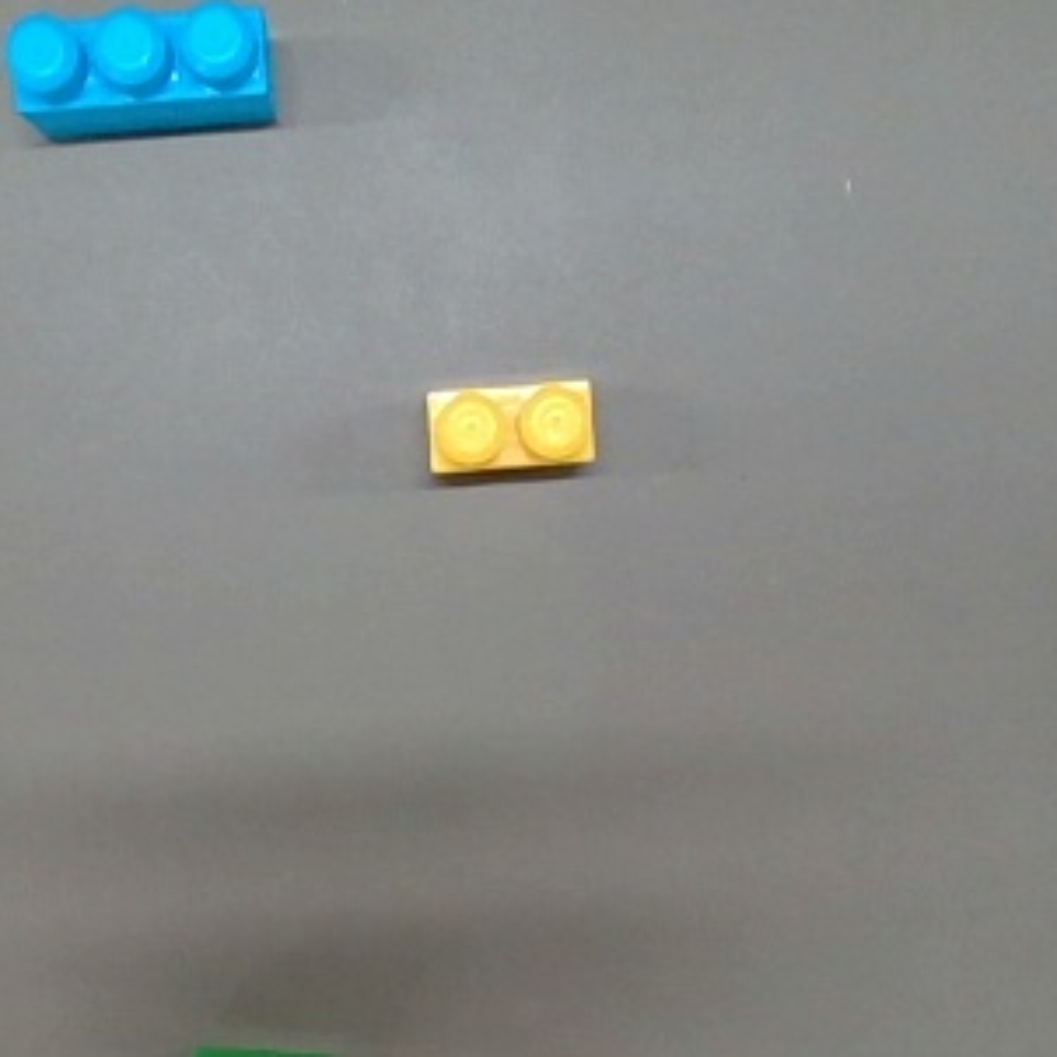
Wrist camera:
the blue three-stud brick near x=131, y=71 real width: 5 cm
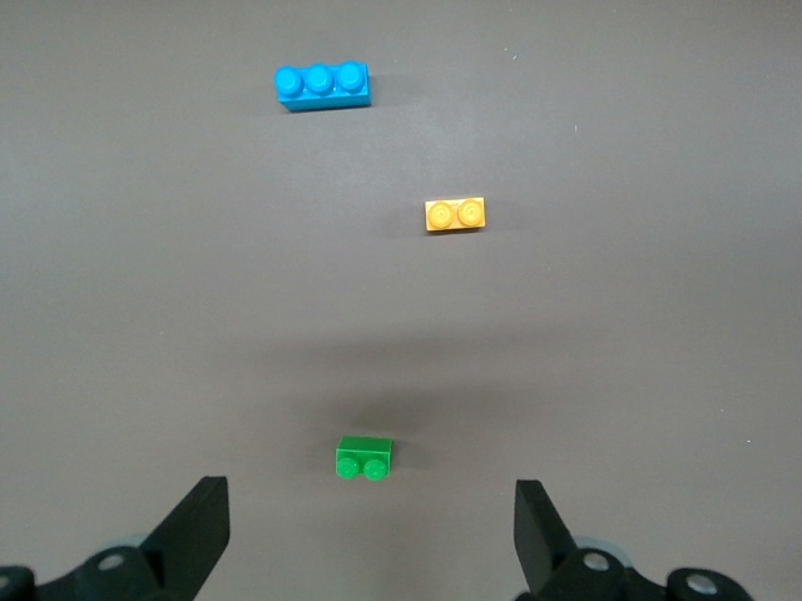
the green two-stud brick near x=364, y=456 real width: 4 cm
